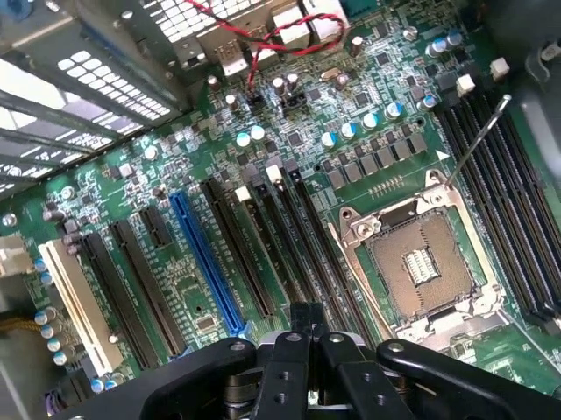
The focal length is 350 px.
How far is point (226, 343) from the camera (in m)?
0.10
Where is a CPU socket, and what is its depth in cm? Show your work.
Position in the image: (421, 263)
Endpoints: (392, 203), (447, 333)
Size in pixels = √((447 - 392)² + (333 - 203)²) = 141 px
True size ≈ 8.3 cm
Distance = focal length · true size / size in pixels = 350 · 8.3 / 141 = 20.6 cm
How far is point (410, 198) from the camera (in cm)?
19.9
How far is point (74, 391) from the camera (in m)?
0.20
